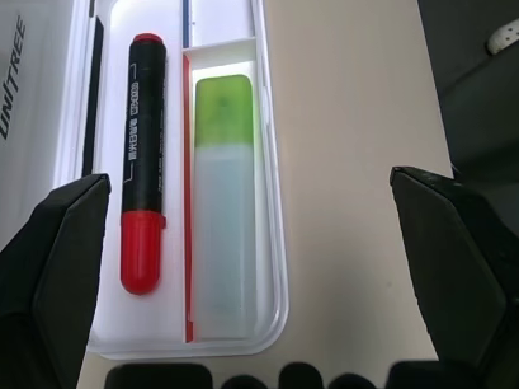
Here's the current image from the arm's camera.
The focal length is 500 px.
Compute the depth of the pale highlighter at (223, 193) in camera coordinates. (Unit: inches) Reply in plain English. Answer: Looking through the camera, the pale highlighter at (223, 193) is about 9 in away.
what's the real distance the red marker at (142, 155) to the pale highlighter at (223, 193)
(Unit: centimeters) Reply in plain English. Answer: distance from the red marker at (142, 155) to the pale highlighter at (223, 193) is roughly 4 cm
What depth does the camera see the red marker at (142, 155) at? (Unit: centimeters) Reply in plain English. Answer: The depth of the red marker at (142, 155) is 22 cm.
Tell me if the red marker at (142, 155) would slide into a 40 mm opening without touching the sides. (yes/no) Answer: yes
